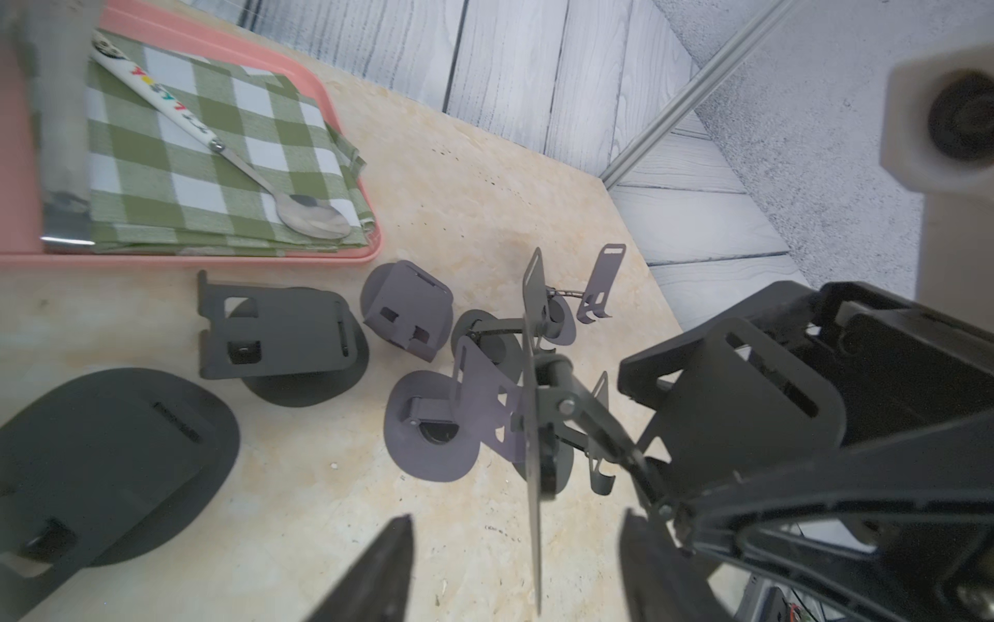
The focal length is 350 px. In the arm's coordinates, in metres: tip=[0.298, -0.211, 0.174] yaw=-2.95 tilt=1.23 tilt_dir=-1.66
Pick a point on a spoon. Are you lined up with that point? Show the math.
Spoon: pixel (308, 214)
Going straight down, the gripper lands at: (335, 574)
Offset right in the picture ≈ -0.087 m
Offset up in the picture ≈ 0.206 m
Picture right, in the arm's axes = (cos(yaw), sin(yaw)) = (cos(-2.95), sin(-2.95)) = (-0.982, -0.190)
Picture up, in the arm's axes = (-sin(yaw), cos(yaw)) = (0.190, -0.982)
Move = offset right · picture right + offset up · picture up = -0.087 · (-0.982, -0.190) + 0.206 · (0.190, -0.982) = (0.125, -0.186) m
Goal = tip + move = (0.298, -0.211) + (0.125, -0.186) = (0.423, -0.397) m
Length of the move = √(0.125² + (-0.186)²) = 0.224 m
Lined up (within 0.02 m)? 0.224 ≥ 0.02, so no
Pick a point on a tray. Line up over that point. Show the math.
Tray: pixel (132, 18)
Going straight down, the gripper lands at: (335, 574)
Offset right in the picture ≈ -0.241 m
Offset up in the picture ≈ 0.313 m
Picture right, in the arm's axes = (cos(yaw), sin(yaw)) = (cos(-2.95), sin(-2.95)) = (-0.982, -0.190)
Picture up, in the arm's axes = (-sin(yaw), cos(yaw)) = (0.190, -0.982)
Move = offset right · picture right + offset up · picture up = -0.241 · (-0.982, -0.190) + 0.313 · (0.190, -0.982) = (0.296, -0.262) m
Goal = tip + move = (0.298, -0.211) + (0.296, -0.262) = (0.594, -0.473) m
Length of the move = √(0.296² + (-0.262)²) = 0.395 m
Lined up already (within 0.02 m)? 0.395 ≥ 0.02, so no
